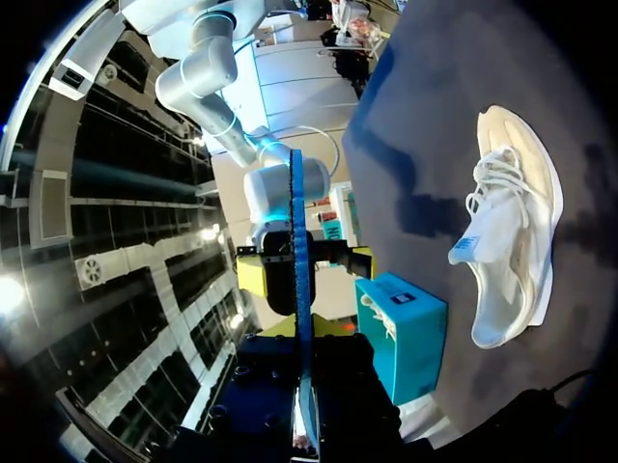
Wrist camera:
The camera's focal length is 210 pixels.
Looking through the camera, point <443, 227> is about 35.6 cm away.
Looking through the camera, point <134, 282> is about 339.3 cm away.
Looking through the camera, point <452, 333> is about 33.7 cm away.
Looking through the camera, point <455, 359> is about 31.1 cm away.
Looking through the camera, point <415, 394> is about 36.7 cm away.
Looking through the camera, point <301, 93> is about 196.0 cm away.
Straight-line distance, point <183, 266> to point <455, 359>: 634.9 cm.
